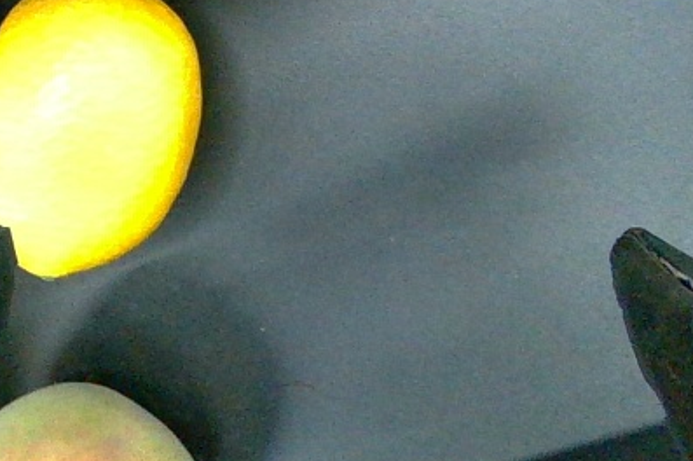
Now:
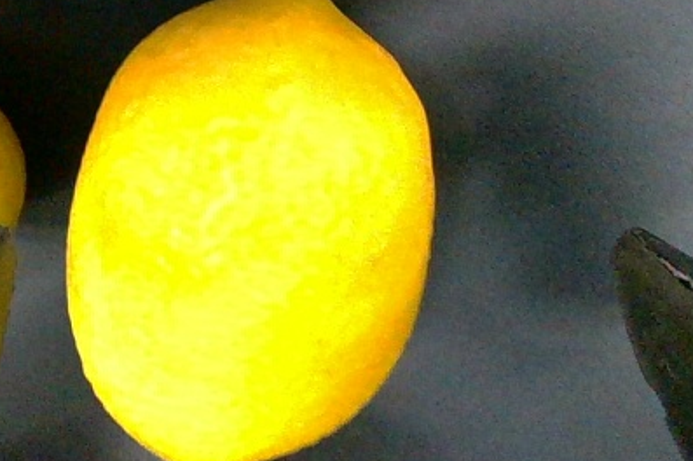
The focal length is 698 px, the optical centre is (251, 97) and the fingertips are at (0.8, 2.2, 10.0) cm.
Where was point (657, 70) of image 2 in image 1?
[339, 42]
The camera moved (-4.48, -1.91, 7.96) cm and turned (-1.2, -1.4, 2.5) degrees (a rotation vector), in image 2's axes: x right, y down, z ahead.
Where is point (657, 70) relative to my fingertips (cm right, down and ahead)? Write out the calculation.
Match in image 1: (339, 42)
Lens distortion: small
Corrected for the turn = (339, 42) rotated by (1.2, 1.4, -2.5) degrees = (354, 23)
Parallax in x = 354 - 657 = -303 px
Pixels from centre = 354 - 251 = 103 px
Depth = (focal length · move right - pixels from centre · move ahead) / parallax = (698 · (-4.48) - 103 · 7.96) / (-303) = (-3127.04 - 819.88) / (-303) = -3946.92 / (-303) = 13.0 cm
Right of the camera = (x - centre x) · depth / focal length = (657 - 251) · 13.0 / 698 = 7.6 cm
Down from the camera = (y - centre y) · depth / focal length = (70 - 97) · 13.0 / 698 = -0.5 cm
Offset = (right, down, depth) - fingertips = (7.6, -0.5, 13.0) - (0.8, 2.2, 10.0) = (6.8, -2.7, 3.0) cm
Between the fingers? no
